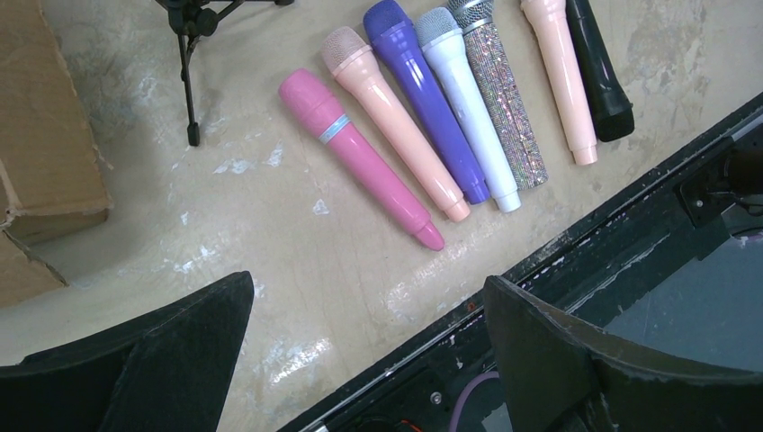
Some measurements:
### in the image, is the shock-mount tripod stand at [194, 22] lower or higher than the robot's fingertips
Higher.

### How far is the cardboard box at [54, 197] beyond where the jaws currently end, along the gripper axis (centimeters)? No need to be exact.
Roughly 10 centimeters.

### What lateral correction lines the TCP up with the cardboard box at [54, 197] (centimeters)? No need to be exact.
21 centimeters to the left.

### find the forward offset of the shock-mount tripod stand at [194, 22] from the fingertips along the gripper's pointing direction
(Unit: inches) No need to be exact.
Roughly 10 inches.

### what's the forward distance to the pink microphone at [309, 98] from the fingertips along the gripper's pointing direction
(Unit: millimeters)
Roughly 248 millimeters.

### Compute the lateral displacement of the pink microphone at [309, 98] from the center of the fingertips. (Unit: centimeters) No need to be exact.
7 centimeters to the left.

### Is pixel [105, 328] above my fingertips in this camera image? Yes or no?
No.

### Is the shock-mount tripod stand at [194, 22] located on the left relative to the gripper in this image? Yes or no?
Yes.

